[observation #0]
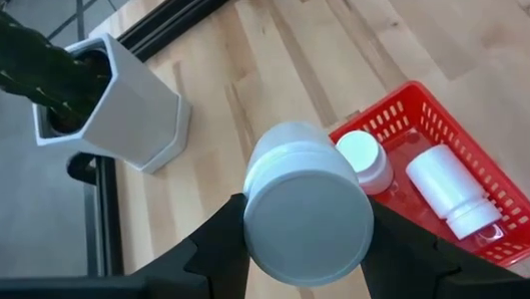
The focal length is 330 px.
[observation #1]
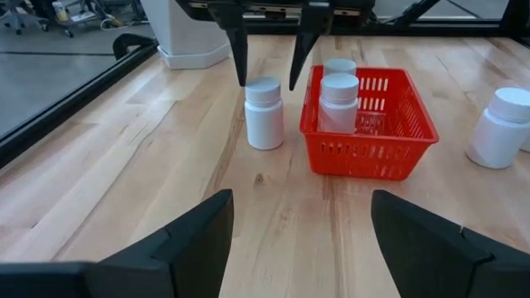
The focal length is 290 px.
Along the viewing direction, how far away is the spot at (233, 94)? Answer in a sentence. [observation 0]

The spot at (233, 94) is at a depth of 44.0cm.

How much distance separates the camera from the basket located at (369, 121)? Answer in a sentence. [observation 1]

The camera's distance to the basket located at (369, 121) comes out to 34.9cm.

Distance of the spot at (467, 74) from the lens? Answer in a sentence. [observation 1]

The z-distance from the camera to the spot at (467, 74) is 45.2cm.

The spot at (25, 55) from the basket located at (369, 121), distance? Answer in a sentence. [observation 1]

The Euclidean distance from the spot at (25, 55) to the basket located at (369, 121) measures 388.2cm.

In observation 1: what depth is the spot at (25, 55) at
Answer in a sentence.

Seen from the camera, the spot at (25, 55) lies at a depth of 309.5cm.

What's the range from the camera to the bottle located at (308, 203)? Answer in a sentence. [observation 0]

Relative to the camera, the bottle located at (308, 203) sits at a depth of 8.4cm.

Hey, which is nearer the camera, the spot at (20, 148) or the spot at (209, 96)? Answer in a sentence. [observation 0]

Of the spot at (20, 148) and the spot at (209, 96), the camera is closer to the spot at (209, 96).

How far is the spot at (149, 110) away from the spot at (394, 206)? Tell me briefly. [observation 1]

Straight-line distance, the spot at (149, 110) to the spot at (394, 206): 38.4cm.

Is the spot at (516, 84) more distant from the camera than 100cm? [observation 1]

Nope

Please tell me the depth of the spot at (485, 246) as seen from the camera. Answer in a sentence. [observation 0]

Measured from the camera, the spot at (485, 246) is 25.1cm away.

